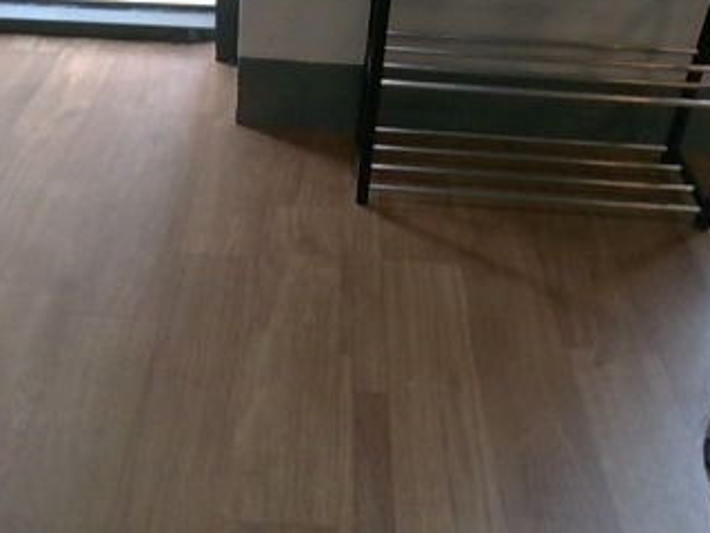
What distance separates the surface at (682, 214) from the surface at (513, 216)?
8.5 inches
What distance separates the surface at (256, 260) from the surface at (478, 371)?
11.2 inches
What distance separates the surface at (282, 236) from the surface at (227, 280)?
4.4 inches
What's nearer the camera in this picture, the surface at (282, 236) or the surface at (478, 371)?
the surface at (478, 371)
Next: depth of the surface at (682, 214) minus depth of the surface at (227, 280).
7.3 inches
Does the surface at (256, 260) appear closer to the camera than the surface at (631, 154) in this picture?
yes
